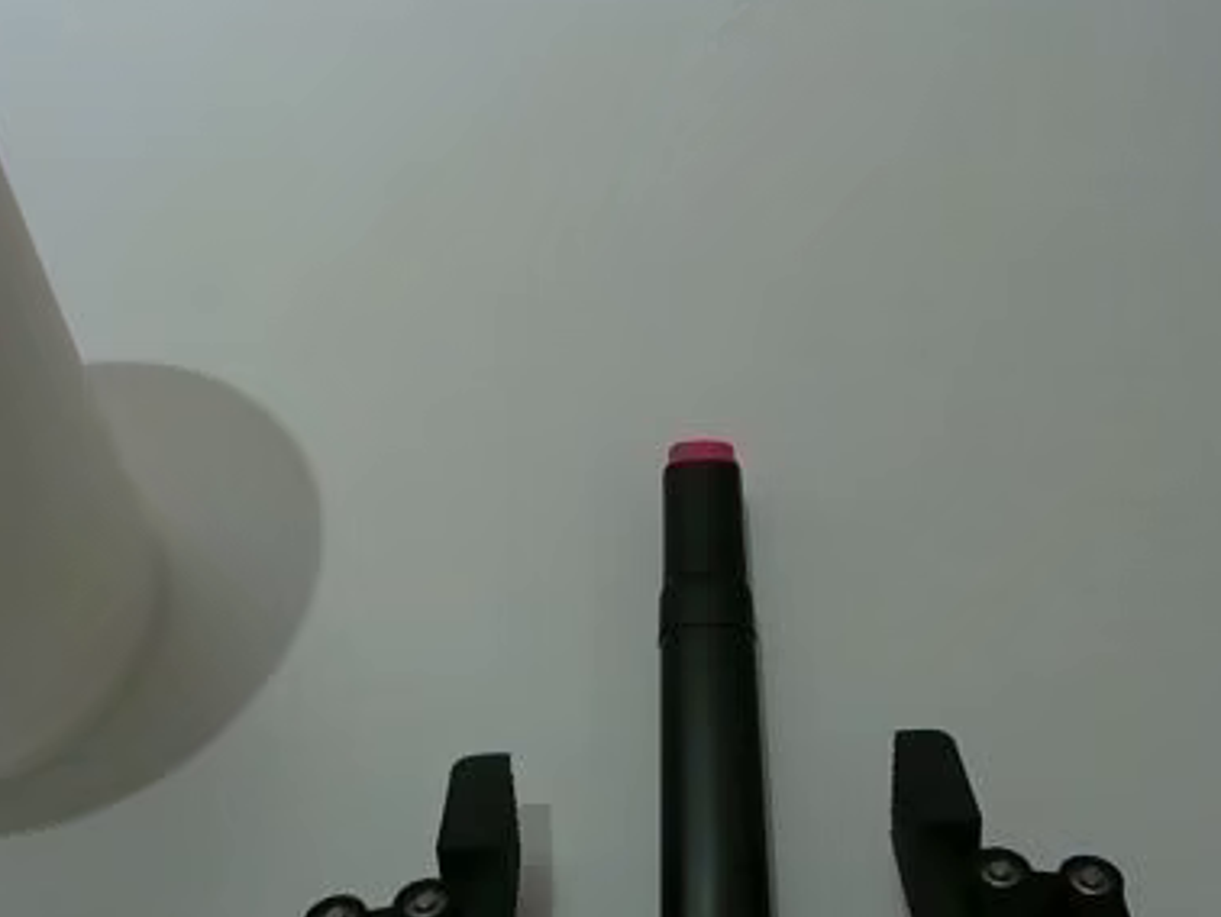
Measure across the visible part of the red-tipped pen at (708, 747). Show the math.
True span: about 1.6 cm
Opposite edges: (660, 747), (763, 747)
Apparent span = 763 - 660 = 103 px
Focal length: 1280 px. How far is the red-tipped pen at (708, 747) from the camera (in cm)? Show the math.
Distance from the camera = focal length * true span / apparent span = 1280 * 1.6 / 103 = 19.9 cm
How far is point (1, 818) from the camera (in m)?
0.203
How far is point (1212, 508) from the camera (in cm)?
24.3
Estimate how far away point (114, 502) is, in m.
0.200
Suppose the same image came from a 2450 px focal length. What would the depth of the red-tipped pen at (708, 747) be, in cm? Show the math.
Distance from the camera = focal length * true span / apparent span = 2450 * 1.6 / 103 = 38.1 cm
